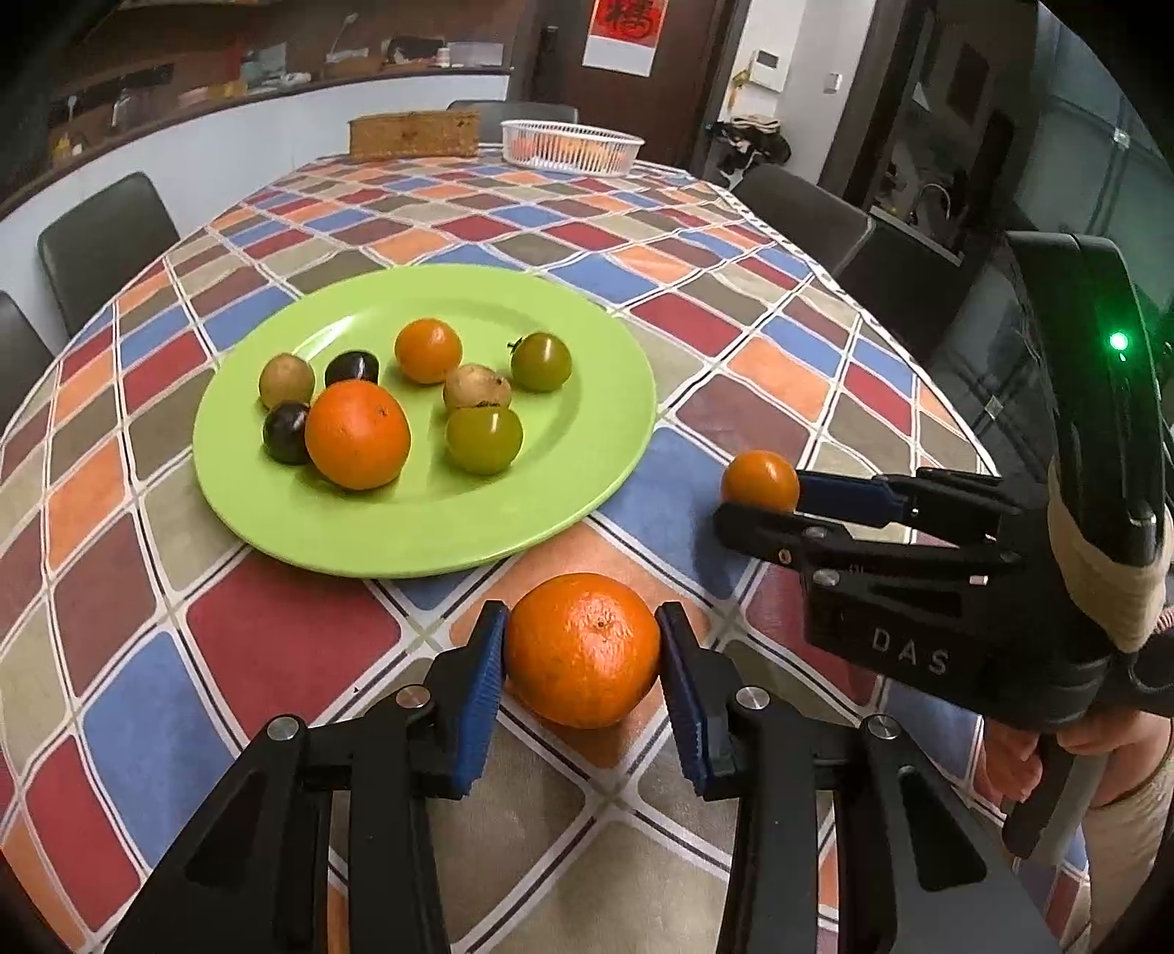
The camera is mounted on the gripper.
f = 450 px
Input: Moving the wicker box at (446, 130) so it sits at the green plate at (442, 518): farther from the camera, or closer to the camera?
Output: Closer.
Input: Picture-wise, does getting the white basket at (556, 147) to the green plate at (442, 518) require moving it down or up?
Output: Down.
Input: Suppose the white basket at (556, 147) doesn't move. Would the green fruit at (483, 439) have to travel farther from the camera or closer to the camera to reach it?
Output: Farther.
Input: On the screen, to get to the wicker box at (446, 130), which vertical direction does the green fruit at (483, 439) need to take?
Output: Up.
